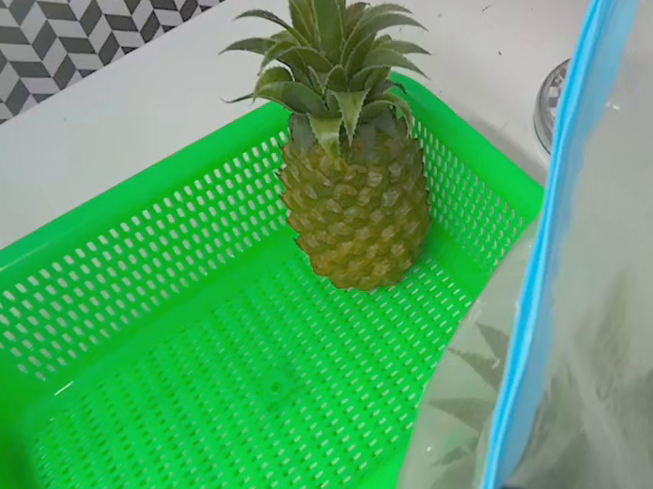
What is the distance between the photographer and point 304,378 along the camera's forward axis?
0.435 meters

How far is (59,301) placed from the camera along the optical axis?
17.58 inches

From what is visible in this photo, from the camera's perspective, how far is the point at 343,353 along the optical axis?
0.440m

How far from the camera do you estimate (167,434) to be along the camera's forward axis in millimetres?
436

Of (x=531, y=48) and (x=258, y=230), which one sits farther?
(x=531, y=48)

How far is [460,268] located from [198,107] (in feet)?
1.035

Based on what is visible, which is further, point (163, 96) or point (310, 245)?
point (163, 96)

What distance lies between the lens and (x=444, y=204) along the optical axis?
435 mm

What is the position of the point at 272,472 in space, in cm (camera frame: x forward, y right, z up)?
(40.5, -2.7, -12.5)

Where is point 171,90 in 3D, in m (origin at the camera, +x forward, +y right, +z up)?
(0.643, -0.147, 0.144)

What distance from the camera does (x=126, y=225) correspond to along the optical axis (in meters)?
0.443

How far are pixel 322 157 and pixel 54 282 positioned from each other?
192 mm

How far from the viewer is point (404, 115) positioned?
0.376m

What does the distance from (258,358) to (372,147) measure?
0.165 m

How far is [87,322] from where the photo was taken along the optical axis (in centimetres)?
46.3

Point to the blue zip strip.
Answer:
(559, 206)

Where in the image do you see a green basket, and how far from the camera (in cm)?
(132,460), 43.1 cm

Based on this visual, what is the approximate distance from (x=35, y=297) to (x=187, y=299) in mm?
96
